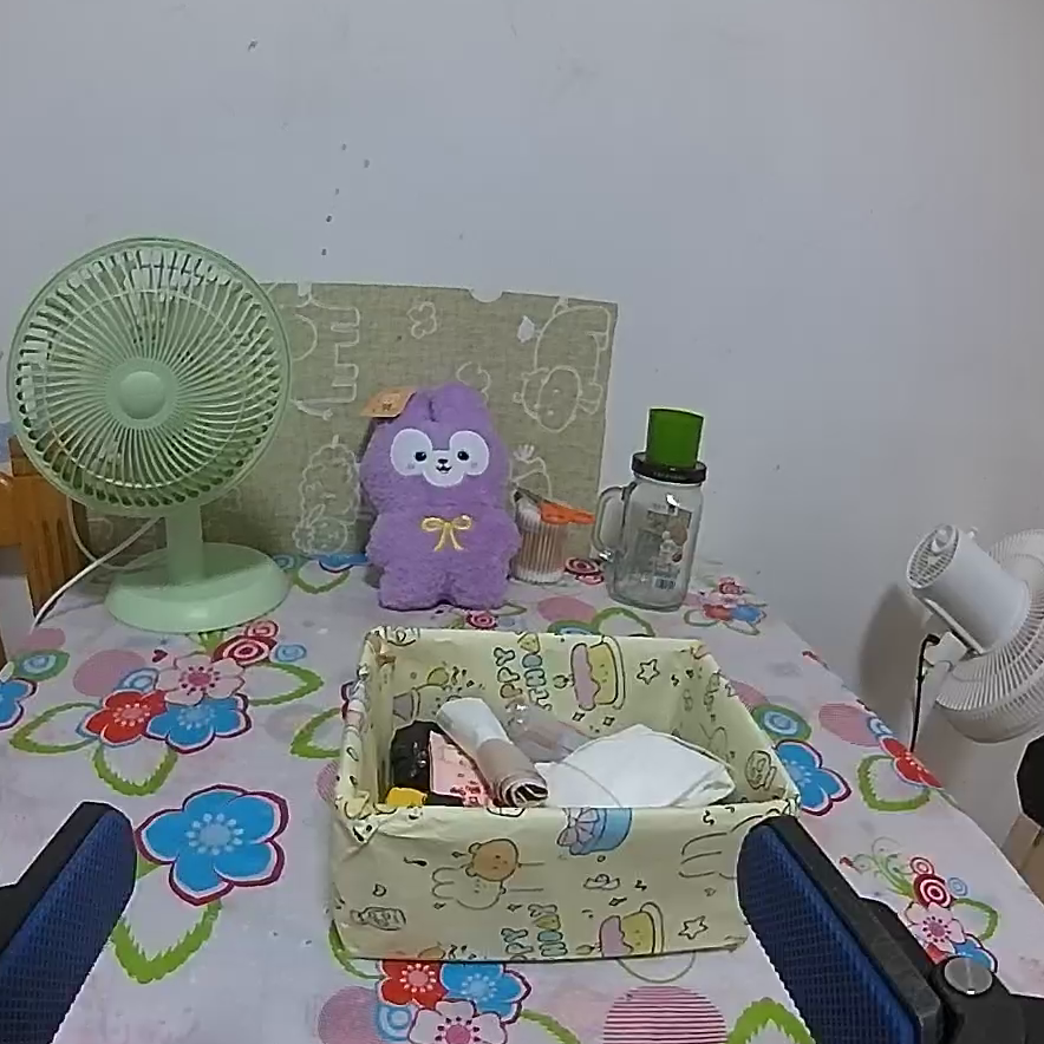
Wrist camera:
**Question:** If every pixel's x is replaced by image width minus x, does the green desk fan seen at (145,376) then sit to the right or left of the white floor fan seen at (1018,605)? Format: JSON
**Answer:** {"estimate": "right"}

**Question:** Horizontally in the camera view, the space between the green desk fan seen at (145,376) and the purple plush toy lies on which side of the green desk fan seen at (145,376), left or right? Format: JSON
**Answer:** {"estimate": "right"}

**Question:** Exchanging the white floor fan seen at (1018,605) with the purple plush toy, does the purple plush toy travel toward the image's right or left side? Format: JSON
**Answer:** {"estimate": "right"}

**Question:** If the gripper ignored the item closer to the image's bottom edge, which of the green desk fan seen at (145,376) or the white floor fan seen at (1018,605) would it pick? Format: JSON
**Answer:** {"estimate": "the green desk fan"}

